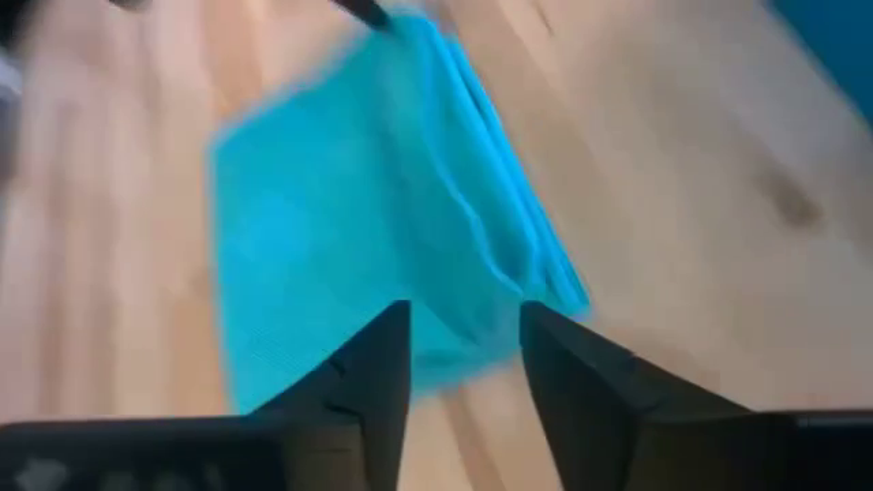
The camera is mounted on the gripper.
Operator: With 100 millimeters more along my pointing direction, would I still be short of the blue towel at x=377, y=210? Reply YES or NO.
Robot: NO.
